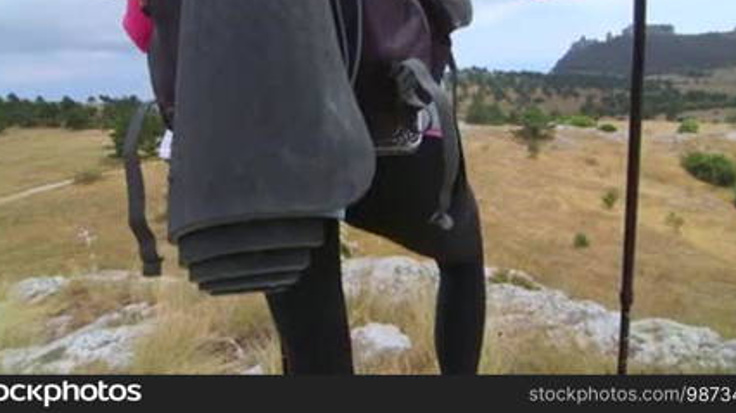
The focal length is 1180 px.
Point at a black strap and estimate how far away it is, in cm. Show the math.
Location: (139, 196)
Edges: (135, 111), (147, 275)
Size in pixels = √((147 − 135)² + (275 − 111)²) = 164 px
Actual size ≈ 28.0 cm
Distance = focal length × actual size / size in pixels = 1180 × 28.0 / 164 = 201.5 cm
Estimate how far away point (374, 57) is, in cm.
189.3
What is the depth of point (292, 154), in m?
1.718
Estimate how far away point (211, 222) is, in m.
1.716
